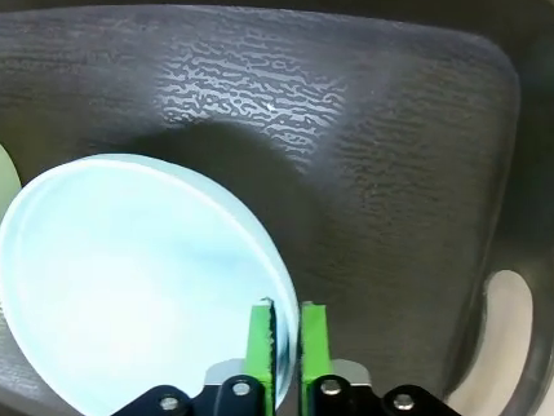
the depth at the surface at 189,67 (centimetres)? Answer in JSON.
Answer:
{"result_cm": 16.9}
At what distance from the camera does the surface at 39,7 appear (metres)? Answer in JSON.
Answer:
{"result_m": 0.169}
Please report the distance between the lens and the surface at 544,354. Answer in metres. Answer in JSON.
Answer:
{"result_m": 0.150}
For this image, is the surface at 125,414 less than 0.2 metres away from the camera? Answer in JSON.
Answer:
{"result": true}
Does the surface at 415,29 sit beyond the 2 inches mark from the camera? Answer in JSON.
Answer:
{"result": true}
